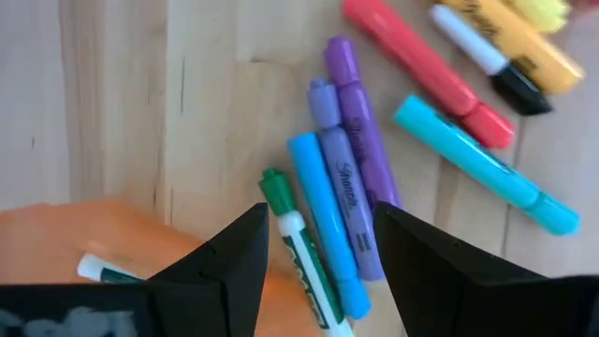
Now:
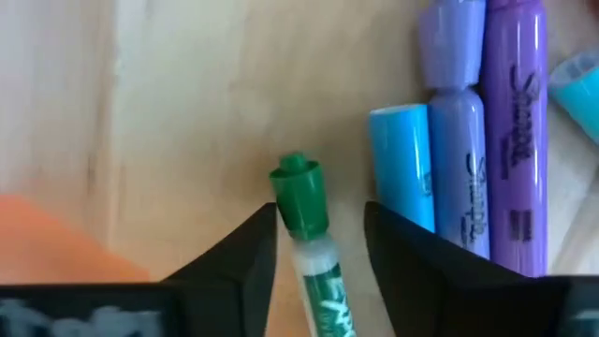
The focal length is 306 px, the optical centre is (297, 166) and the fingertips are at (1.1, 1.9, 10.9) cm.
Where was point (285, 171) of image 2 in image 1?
[266, 178]
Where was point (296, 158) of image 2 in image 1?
[270, 171]
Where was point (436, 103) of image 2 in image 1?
[323, 135]
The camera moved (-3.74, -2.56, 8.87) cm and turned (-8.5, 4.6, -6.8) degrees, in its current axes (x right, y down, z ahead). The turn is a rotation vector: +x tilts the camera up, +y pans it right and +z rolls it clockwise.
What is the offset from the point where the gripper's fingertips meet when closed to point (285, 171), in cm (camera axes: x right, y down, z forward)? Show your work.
Match in image 1: (266, 178)
Lens distortion: small
With the camera's turn undone = (266, 178) rotated by (8.5, -4.6, 6.8) degrees = (242, 127)
Disparity in y = 127 - 171 = -44 px
Pixels from centre = 127 - 166 = -39 px
Depth = (focal length × move down - pixels from centre × move ahead) / disparity = (306 × (-2.56) - (-39) × 8.87) / (-44) = (-783.36 - (-345.93)) / (-44) = -437.43 / (-44) = 9.9 cm
Right of the camera = (x - centre x) × depth / focal length = (285 - 297) × 9.9 / 306 = -0.4 cm
Down from the camera = (y - centre y) × depth / focal length = (171 - 166) × 9.9 / 306 = 0.2 cm
From the fingertips = (right, down, depth) - fingertips = (-0.4, 0.2, 9.9) - (1.1, 1.9, 10.9) = (-1.5, -1.7, -1.0) cm
Between the fingers? no
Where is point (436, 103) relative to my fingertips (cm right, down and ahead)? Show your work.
Match in image 1: (323, 135)
Lens distortion: small
With the camera's turn undone = (323, 135) rotated by (8.5, -4.6, 6.8) degrees = (305, 90)
Disparity in x = 305 - 436 = -131 px
Pixels from centre = 305 - 297 = 8 px
Depth = (focal length × move right - pixels from centre × move ahead) / disparity = (306 × (-3.74) - 8 × 8.87) / (-131) = (-1144.44 - 70.96) / (-131) = -1215.4 / (-131) = 9.3 cm
Right of the camera = (x - centre x) × depth / focal length = (436 - 297) × 9.3 / 306 = 4.2 cm
Down from the camera = (y - centre y) × depth / focal length = (103 - 166) × 9.3 / 306 = -1.9 cm
From the fingertips = (right, down, depth) - fingertips = (4.2, -1.9, 9.3) - (1.1, 1.9, 10.9) = (3.1, -3.8, -1.6) cm
Between the fingers? no
